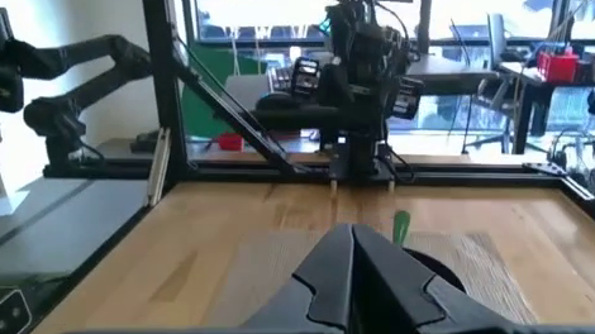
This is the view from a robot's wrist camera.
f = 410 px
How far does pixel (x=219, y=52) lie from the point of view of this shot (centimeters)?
Roughly 349.9 cm
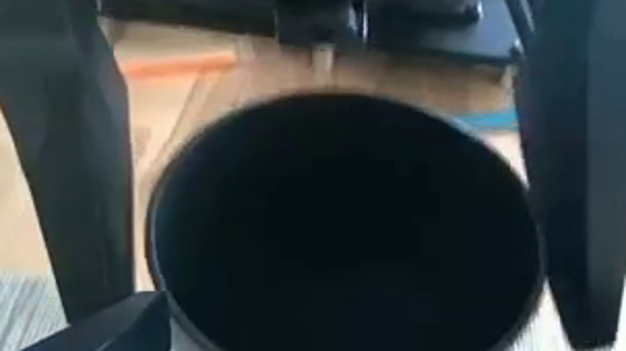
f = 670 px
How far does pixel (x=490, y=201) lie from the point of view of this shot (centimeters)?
Roughly 14.0 cm
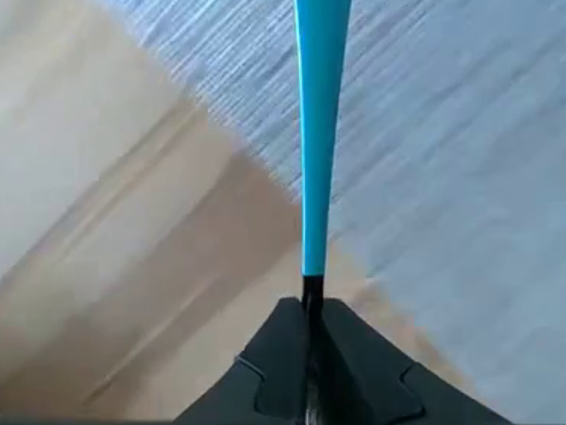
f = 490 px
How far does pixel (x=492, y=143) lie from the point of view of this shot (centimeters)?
Roughly 17.6 cm
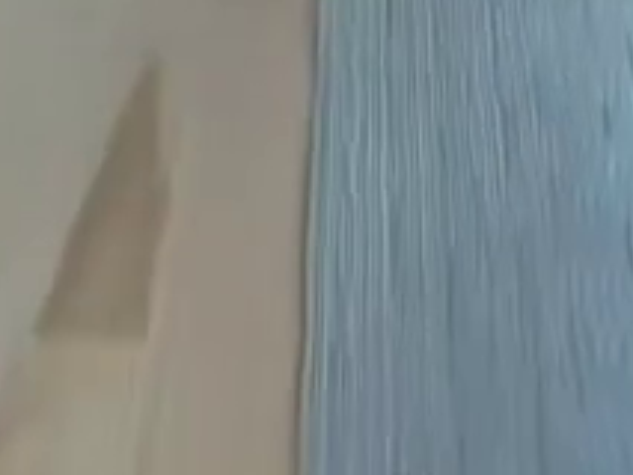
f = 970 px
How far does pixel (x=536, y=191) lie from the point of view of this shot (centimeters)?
Roughly 29.8 cm
